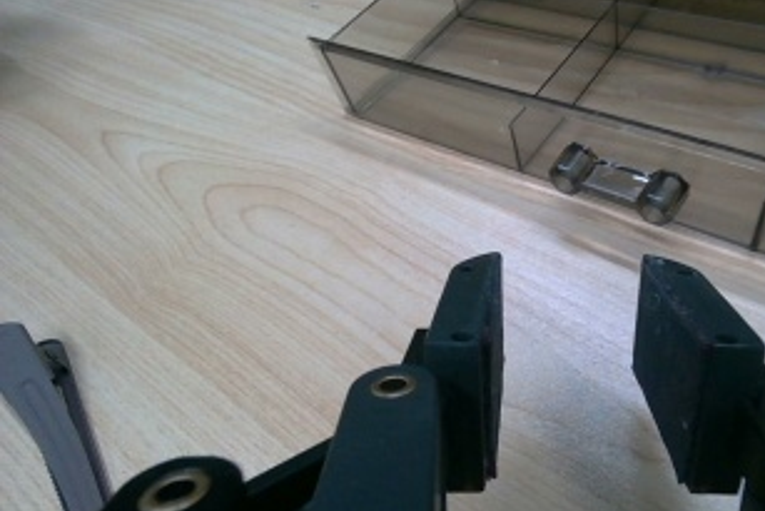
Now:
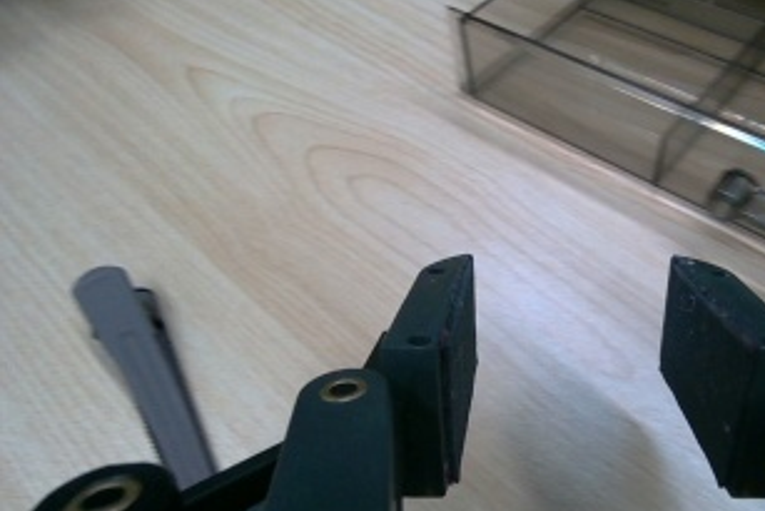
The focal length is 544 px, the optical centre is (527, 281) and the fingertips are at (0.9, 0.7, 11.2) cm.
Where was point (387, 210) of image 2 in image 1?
[275, 235]
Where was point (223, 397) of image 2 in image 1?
[118, 427]
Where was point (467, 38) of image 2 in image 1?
[333, 65]
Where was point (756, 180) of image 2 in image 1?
[592, 152]
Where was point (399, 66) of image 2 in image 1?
[293, 99]
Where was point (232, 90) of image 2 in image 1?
[141, 147]
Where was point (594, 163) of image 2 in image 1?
[466, 160]
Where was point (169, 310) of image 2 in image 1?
[75, 356]
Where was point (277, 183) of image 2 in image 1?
[178, 225]
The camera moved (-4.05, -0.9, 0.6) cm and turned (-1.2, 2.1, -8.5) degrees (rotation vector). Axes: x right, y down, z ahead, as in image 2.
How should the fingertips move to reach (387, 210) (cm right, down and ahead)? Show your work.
Match in image 1: (275, 235)
Lens distortion: small
Without the rotation = (275, 235) rotated by (1.2, -2.1, 8.5) degrees = (260, 184)
Parallax in x = 260 - 387 = -127 px
Pixels from centre = 260 - 527 = -267 px
Depth = (focal length * move right - pixels from centre * move ahead) / parallax = (544 * (-4.05) - (-267) * 0.6) / (-127) = (-2203.2 - (-160.2)) / (-127) = -2043 / (-127) = 16.1 cm
Right of the camera = (x - centre x) * depth / focal length = (387 - 527) * 16.1 / 544 = -4.1 cm
Down from the camera = (y - centre y) * depth / focal length = (210 - 281) * 16.1 / 544 = -2.1 cm
From the fingertips = (right, down, depth) - fingertips = (-4.1, -2.1, 16.1) - (0.9, 0.7, 11.2) = (-5.0, -2.8, 4.9) cm
Between the fingers? no
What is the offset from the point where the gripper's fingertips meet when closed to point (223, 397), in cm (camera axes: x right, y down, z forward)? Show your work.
Match in image 1: (118, 427)
Lens distortion: small
Without the rotation = (118, 427) rotated by (1.2, -2.1, 8.5) degrees = (71, 354)
Parallax in x = 71 - 223 = -152 px
Pixels from centre = 71 - 527 = -456 px
Depth = (focal length * move right - pixels from centre * move ahead) / parallax = (544 * (-4.05) - (-456) * 0.6) / (-152) = (-2203.2 - (-273.6)) / (-152) = -1929.6 / (-152) = 12.7 cm
Right of the camera = (x - centre x) * depth / focal length = (223 - 527) * 12.7 / 544 = -7.1 cm
Down from the camera = (y - centre y) * depth / focal length = (397 - 281) * 12.7 / 544 = 2.7 cm
From the fingertips = (right, down, depth) - fingertips = (-7.1, 2.7, 12.7) - (0.9, 0.7, 11.2) = (-8.0, 2.0, 1.5) cm
Between the fingers? no
